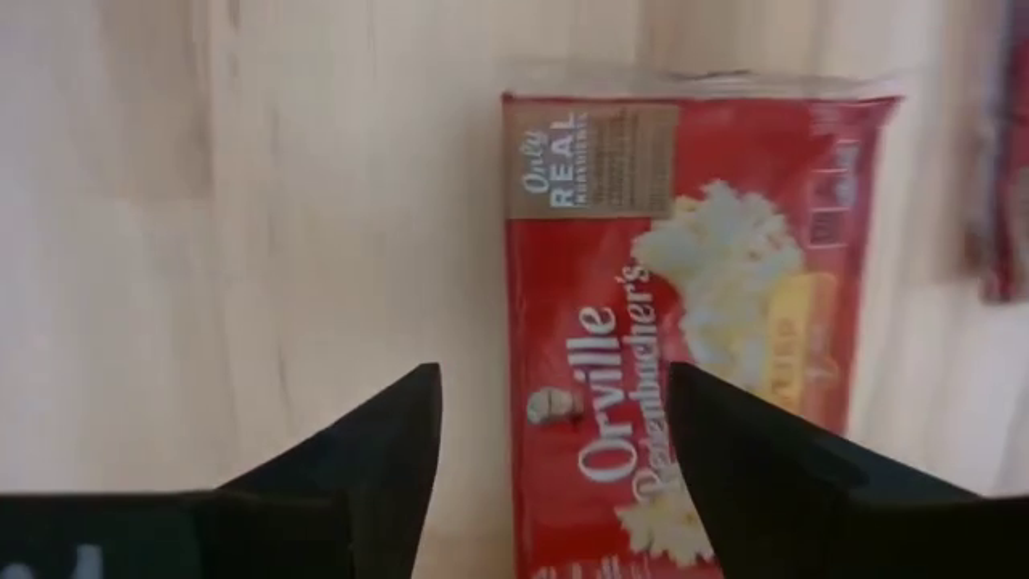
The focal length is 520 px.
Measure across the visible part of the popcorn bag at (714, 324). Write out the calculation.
Real size ≈ 10.0 cm
Edge pixels: (510, 324), (856, 324)
Size in pixels = 856 - 510 = 346 px
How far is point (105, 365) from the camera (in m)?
0.14
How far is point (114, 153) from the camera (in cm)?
13.2
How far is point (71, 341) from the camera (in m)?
0.14
